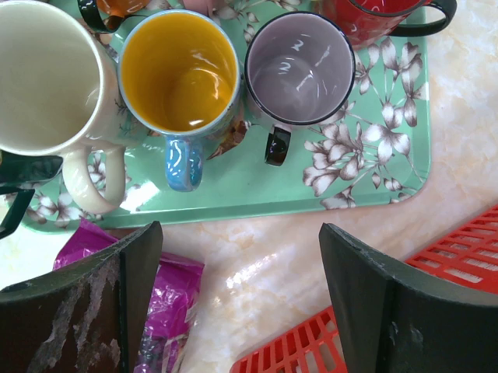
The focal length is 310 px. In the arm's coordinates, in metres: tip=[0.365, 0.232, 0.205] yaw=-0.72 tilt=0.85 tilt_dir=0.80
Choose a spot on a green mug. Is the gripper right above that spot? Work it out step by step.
Green mug: pixel (21, 172)
Spot straight below the gripper: (232, 203)
Error right in the picture ≈ -0.173 m
Error up in the picture ≈ 0.029 m
Picture right, in the arm's axes = (cos(yaw), sin(yaw)) = (cos(-0.72), sin(-0.72)) = (0.752, -0.659)
Picture up, in the arm's axes = (-sin(yaw), cos(yaw)) = (0.659, 0.752)
Move = error right · picture right + error up · picture up = -0.173 · (0.752, -0.659) + 0.029 · (0.659, 0.752) = (-0.111, 0.136) m
Goal = tip + move = (0.365, 0.232) + (-0.111, 0.136) = (0.254, 0.368) m
Length of the move = √((-0.111)² + 0.136²) = 0.176 m
Lined up (within 0.02 m)? 0.176 ≥ 0.02, so no
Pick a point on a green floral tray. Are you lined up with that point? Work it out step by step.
Green floral tray: pixel (366, 157)
Spot straight below the gripper: (232, 203)
Error right in the picture ≈ 0.147 m
Error up in the picture ≈ 0.053 m
Picture right, in the arm's axes = (cos(yaw), sin(yaw)) = (cos(-0.72), sin(-0.72)) = (0.752, -0.659)
Picture up, in the arm's axes = (-sin(yaw), cos(yaw)) = (0.659, 0.752)
Move = error right · picture right + error up · picture up = 0.147 · (0.752, -0.659) + 0.053 · (0.659, 0.752) = (0.145, -0.057) m
Goal = tip + move = (0.365, 0.232) + (0.145, -0.057) = (0.510, 0.175) m
Length of the move = √(0.145² + (-0.057)²) = 0.156 m
Lined up (within 0.02 m)? 0.156 ≥ 0.02, so no
